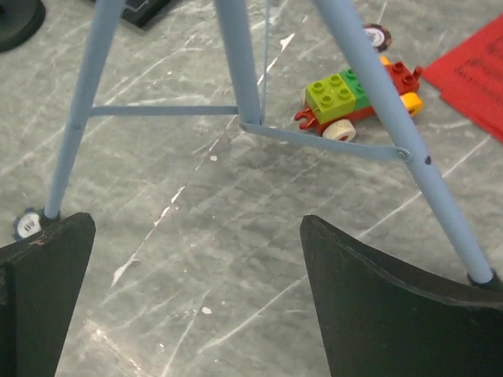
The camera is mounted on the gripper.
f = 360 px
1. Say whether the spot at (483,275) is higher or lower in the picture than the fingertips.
Lower.
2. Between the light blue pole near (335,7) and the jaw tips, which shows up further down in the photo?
The jaw tips.
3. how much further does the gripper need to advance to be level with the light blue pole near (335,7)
6.8 cm.
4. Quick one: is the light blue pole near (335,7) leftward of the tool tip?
No.
